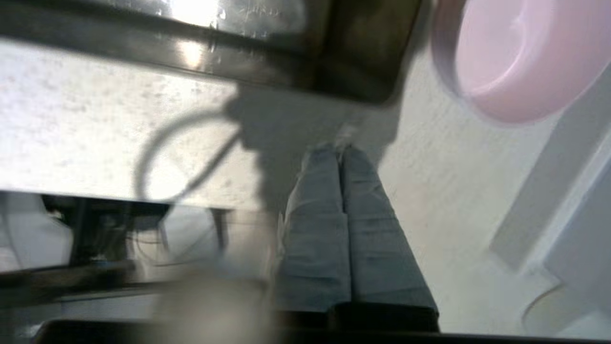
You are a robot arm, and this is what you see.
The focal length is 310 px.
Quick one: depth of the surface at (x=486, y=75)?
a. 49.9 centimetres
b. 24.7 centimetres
b
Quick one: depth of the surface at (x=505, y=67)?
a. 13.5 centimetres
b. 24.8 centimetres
b
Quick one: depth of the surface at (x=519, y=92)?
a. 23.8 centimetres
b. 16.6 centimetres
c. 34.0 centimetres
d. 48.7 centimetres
a
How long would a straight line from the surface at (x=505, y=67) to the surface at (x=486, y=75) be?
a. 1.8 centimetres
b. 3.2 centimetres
a
